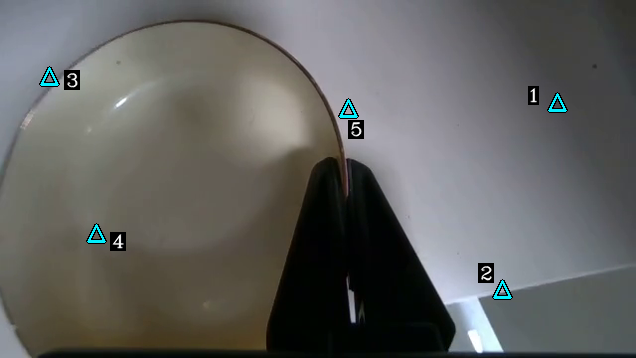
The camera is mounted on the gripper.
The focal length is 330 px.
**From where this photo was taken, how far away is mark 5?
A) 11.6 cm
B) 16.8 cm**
B)

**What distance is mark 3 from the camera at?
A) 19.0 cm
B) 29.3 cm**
A)

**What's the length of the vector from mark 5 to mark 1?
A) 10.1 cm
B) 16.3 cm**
A)

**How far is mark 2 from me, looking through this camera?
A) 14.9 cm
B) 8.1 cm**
A)

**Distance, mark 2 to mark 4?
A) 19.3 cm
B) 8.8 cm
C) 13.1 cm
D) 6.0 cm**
A)

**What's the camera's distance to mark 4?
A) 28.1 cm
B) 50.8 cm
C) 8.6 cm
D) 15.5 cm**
D)

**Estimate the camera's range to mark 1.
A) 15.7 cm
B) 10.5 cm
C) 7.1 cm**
A)

